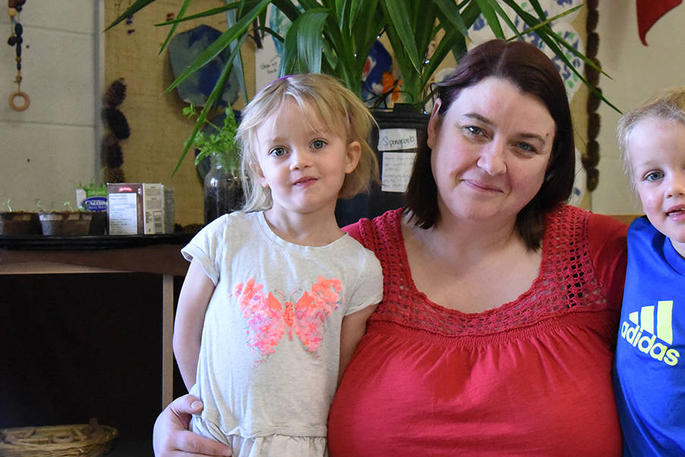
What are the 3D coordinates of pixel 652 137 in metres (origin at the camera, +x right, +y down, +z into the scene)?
(0.45, -0.13, 1.05)

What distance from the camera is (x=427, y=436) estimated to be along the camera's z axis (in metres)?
1.13

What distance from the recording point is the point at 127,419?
203cm

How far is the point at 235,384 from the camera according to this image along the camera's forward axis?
3.81 ft

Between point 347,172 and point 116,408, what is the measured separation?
45.6 inches

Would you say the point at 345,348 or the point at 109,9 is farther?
the point at 109,9

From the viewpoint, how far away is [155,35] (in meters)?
2.16

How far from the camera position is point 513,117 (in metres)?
1.20

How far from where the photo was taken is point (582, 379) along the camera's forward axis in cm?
114

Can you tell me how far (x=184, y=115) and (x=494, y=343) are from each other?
1.33 metres

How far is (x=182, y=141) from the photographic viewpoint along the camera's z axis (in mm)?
2206

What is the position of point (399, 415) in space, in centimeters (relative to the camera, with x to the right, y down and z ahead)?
(9, 29, 115)

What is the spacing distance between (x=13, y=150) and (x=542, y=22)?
1.45 meters

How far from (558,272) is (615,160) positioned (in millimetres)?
2073

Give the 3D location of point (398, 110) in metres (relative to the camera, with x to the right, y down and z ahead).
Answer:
(0.12, -0.26, 1.59)

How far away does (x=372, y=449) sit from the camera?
3.79ft

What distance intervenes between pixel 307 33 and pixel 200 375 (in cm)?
67

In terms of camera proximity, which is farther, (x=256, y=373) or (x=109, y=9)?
(x=109, y=9)

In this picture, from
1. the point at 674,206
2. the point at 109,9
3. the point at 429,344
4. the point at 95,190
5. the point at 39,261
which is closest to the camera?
the point at 674,206

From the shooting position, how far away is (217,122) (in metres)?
2.26

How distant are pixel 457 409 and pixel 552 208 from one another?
1.52 ft

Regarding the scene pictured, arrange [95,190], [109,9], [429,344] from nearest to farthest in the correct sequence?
[429,344] → [95,190] → [109,9]
